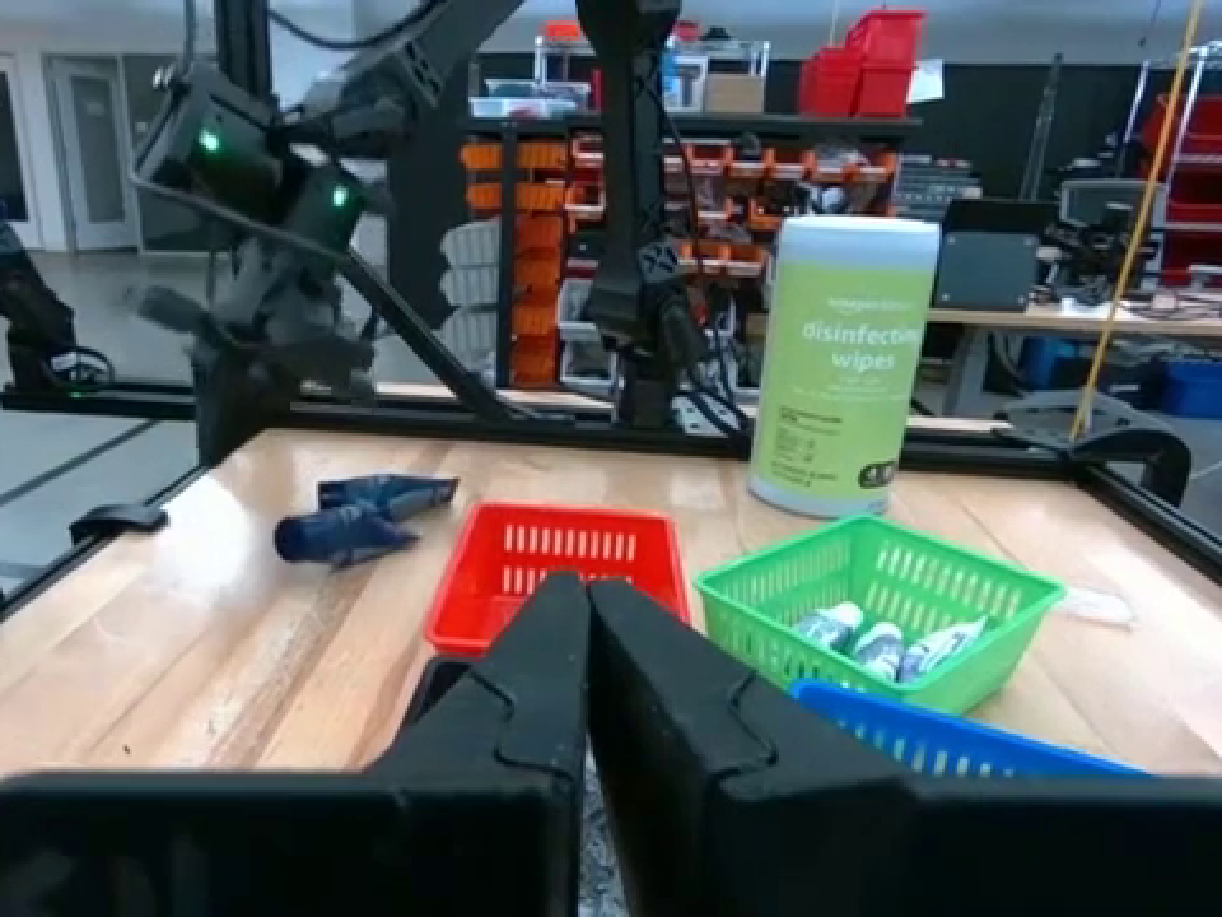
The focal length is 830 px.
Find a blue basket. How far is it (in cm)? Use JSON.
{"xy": [938, 742], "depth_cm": 29.7}
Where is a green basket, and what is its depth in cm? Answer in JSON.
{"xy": [920, 584], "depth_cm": 46.3}
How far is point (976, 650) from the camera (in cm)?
35.6
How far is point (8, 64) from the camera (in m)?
4.493
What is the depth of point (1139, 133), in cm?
421.3
